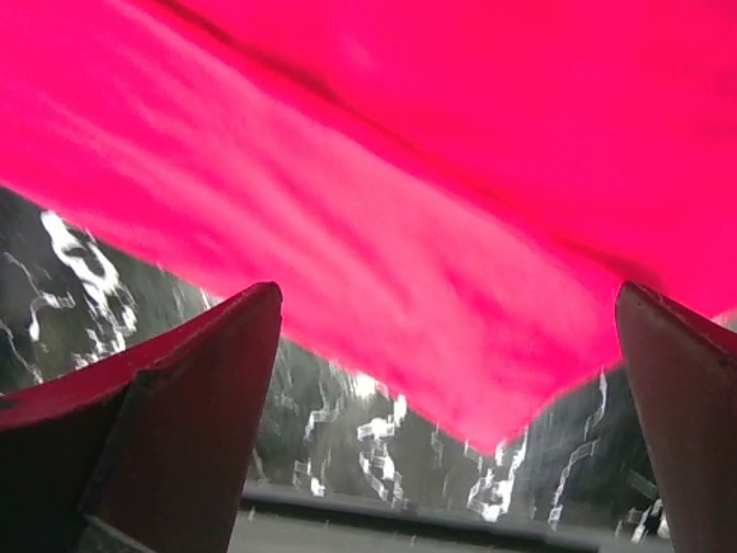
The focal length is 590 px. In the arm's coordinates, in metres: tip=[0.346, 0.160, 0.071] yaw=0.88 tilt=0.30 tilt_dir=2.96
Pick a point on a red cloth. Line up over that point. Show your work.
Red cloth: at (455, 91)
Where the gripper would land: (475, 170)
Gap right in the picture ~ -0.007 m
Gap up in the picture ~ 0.028 m
Picture right, in the arm's axes = (cos(yaw), sin(yaw)) = (cos(0.88), sin(0.88)) = (0.637, 0.771)
Picture up, in the arm's axes = (-sin(yaw), cos(yaw)) = (-0.771, 0.637)
Move = gap right * picture right + gap up * picture up = -0.007 * (0.637, 0.771) + 0.028 * (-0.771, 0.637) = (-0.026, 0.012) m
New position = tip + move = (0.346, 0.160) + (-0.026, 0.012) = (0.320, 0.172) m
Distance to move = sqrt((-0.026)**2 + 0.012**2) = 0.029 m
Lined up to begin with (within 0.02 m)? 0.029 >= 0.02, so no
